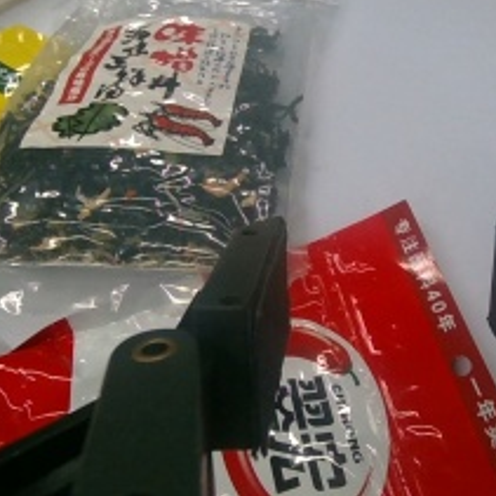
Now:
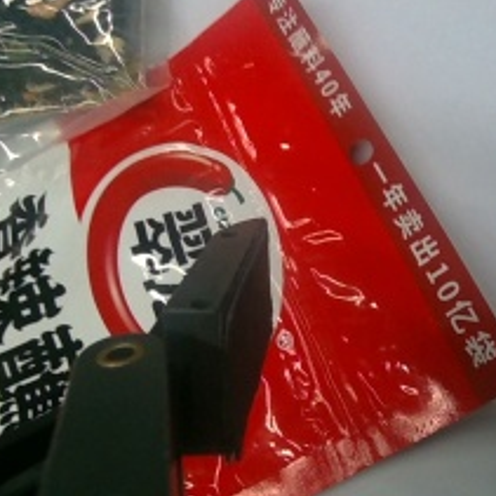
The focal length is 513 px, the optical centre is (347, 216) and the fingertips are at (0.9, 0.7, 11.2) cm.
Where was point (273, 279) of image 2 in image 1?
[378, 459]
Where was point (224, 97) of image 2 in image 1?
[348, 290]
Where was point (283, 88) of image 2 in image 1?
[399, 296]
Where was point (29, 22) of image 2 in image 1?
[204, 197]
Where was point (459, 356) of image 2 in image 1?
out of view
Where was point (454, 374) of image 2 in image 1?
out of view
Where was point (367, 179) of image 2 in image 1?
[465, 390]
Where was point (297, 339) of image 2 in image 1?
out of view
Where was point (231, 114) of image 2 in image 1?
[353, 306]
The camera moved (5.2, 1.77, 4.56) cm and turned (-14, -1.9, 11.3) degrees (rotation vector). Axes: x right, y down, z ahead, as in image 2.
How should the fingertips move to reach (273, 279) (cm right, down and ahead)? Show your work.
In image 1: (378, 459)
Lens distortion: small
With the camera's turn undone = (378, 459) rotated by (14, 1.9, -11.3) degrees = (424, 309)
Disparity in x = 424 - 273 = 151 px
Pixels from centre = 424 - 347 = 77 px
Depth = (focal length * move right - pixels from centre * move ahead) / disparity = (513 * 5.2 - 77 * 4.56) / 151 = (2667.6 - 351.12) / 151 = 2316.48 / 151 = 15.3 cm
Right of the camera = (x - centre x) * depth / focal length = (273 - 347) * 15.3 / 513 = -2.2 cm
Down from the camera = (y - centre y) * depth / focal length = (279 - 216) * 15.3 / 513 = 1.9 cm
Offset = (right, down, depth) - fingertips = (-2.2, 1.9, 15.3) - (0.9, 0.7, 11.2) = (-3.1, 1.2, 4.1) cm
If I closed now, would that point be between the fingertips? no
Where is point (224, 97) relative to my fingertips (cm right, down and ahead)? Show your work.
In image 1: (348, 290)
Lens distortion: small
With the camera's turn undone = (348, 290) rotated by (14, 1.9, -11.3) degrees = (367, 161)
Disparity in x = 367 - 224 = 143 px
Pixels from centre = 367 - 347 = 20 px
Depth = (focal length * move right - pixels from centre * move ahead) / disparity = (513 * 5.2 - 20 * 4.56) / 143 = (2667.6 - 91.2) / 143 = 2576.4 / 143 = 18.0 cm
Right of the camera = (x - centre x) * depth / focal length = (224 - 347) * 18.0 / 513 = -4.3 cm
Down from the camera = (y - centre y) * depth / focal length = (97 - 216) * 18.0 / 513 = -4.2 cm
Offset = (right, down, depth) - fingertips = (-4.3, -4.2, 18.0) - (0.9, 0.7, 11.2) = (-5.2, -4.9, 6.8) cm
If I closed now, would that point be between the fingertips? no
